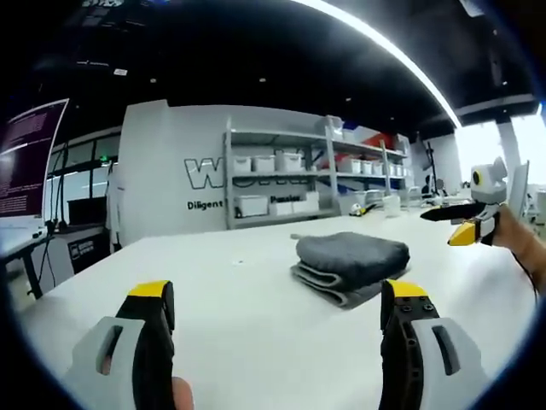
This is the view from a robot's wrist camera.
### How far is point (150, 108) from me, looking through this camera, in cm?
204.0

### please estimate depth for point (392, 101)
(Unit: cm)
272.5

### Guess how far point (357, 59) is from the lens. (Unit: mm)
1761

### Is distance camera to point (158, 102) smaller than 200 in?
yes

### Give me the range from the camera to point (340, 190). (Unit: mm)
3482

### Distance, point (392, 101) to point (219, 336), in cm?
422.5

